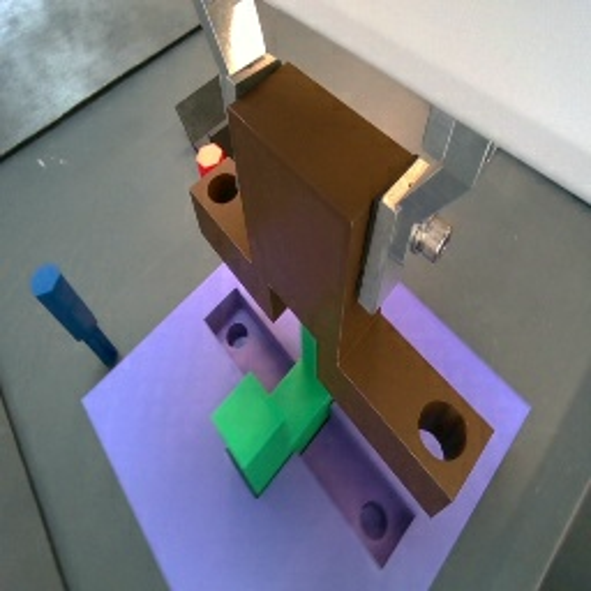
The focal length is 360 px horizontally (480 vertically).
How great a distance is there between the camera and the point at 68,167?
1.524 feet

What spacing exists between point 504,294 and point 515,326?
0.027 meters

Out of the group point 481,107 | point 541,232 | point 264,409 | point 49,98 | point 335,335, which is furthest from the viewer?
point 49,98

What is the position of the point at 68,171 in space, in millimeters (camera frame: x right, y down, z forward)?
(-283, -122, 460)

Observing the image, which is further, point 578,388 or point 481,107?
point 578,388

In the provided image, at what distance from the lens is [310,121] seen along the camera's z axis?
0.132m

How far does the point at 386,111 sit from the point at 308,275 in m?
0.379

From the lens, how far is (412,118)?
0.457 metres

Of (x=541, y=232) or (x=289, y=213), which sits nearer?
(x=289, y=213)

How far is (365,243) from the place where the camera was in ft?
0.410

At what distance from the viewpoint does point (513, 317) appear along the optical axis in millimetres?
335

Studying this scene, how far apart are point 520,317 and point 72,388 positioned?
0.422 metres

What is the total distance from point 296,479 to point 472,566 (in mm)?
139

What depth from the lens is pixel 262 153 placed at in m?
0.133

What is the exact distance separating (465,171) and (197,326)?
23.6cm

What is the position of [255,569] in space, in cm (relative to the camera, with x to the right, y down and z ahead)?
(-2.0, 12.4, 21.9)

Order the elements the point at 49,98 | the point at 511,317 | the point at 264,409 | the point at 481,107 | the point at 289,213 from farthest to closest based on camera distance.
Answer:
the point at 49,98, the point at 511,317, the point at 264,409, the point at 289,213, the point at 481,107

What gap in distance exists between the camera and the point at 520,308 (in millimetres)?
338

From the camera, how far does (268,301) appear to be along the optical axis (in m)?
0.208

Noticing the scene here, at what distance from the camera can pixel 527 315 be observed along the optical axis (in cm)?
33.5

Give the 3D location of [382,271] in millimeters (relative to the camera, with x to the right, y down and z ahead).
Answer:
(32, -7, 125)

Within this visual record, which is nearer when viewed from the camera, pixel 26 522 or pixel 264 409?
pixel 264 409

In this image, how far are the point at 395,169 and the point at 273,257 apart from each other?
0.226 feet
